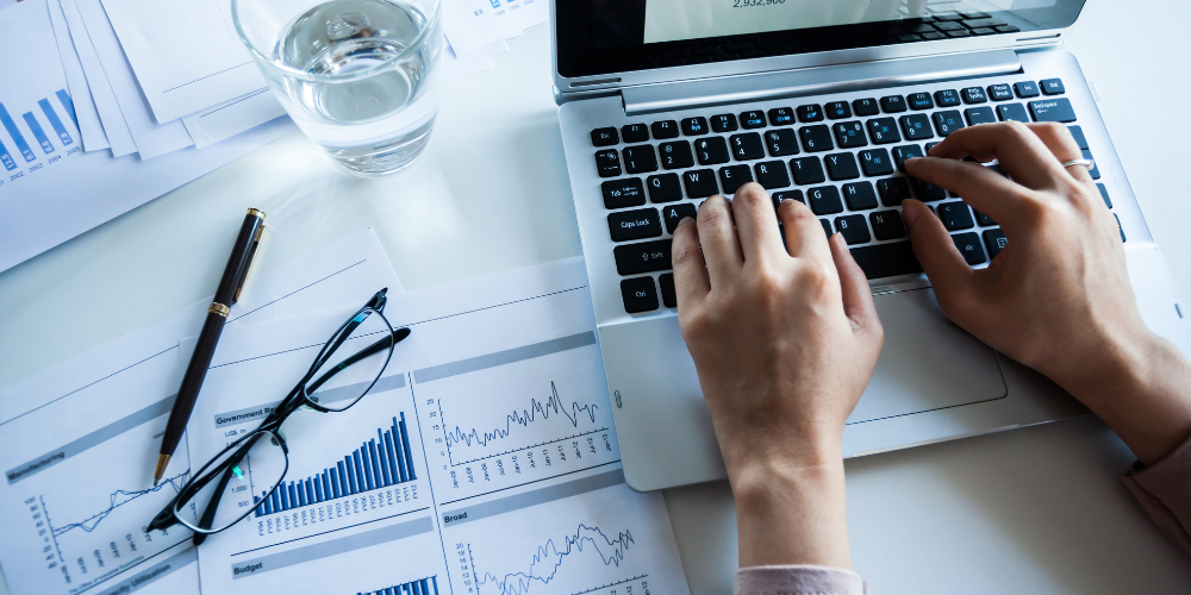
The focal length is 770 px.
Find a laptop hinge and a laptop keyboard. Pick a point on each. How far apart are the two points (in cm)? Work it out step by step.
Laptop hinge: pixel (817, 82), depth ≈ 42.2 cm
Laptop keyboard: pixel (805, 171), depth ≈ 40.1 cm
Gap in the image plane ≈ 5.4 cm
Depth gap = 42.2 - 40.1 = 2.1 cm
Distance = sqrt(gap in the image plane^2 + depth gap^2) = sqrt(5.4^2 + 2.1^2) = 5.8 cm
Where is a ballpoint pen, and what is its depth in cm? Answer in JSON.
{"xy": [212, 334], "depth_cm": 36.9}
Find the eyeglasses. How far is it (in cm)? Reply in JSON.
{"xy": [267, 442], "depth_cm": 36.2}
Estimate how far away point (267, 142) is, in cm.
42.1
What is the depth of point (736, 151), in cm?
40.5
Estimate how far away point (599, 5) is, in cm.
35.9
